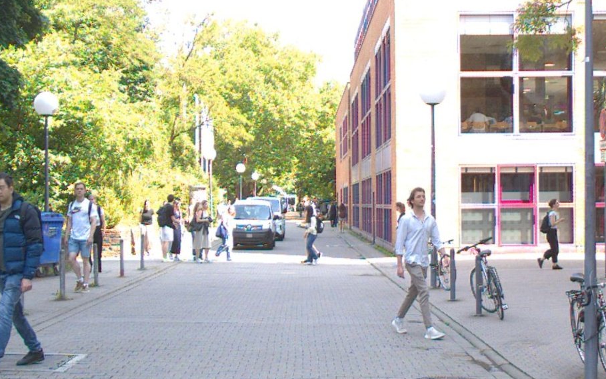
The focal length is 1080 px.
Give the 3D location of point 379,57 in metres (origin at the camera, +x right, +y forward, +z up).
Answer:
(2.96, 42.09, 4.93)

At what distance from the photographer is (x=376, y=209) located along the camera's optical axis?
43.9 metres

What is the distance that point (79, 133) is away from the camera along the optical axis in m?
37.4

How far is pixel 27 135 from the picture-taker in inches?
1298

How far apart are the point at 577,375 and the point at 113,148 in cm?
2435

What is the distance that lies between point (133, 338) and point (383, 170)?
1088 inches

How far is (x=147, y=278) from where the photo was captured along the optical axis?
80.2 ft

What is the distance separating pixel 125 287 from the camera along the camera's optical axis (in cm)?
2144

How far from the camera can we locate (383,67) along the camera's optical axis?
39831 mm

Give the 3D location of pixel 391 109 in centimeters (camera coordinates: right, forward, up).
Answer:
(327, 3992, 283)

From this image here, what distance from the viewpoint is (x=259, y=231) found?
40056 millimetres

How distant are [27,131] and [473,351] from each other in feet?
76.7

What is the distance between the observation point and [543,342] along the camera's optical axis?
12.4 meters

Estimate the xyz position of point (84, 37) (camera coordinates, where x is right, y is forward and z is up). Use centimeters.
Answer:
(-879, 4392, 586)

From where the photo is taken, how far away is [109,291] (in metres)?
20.5
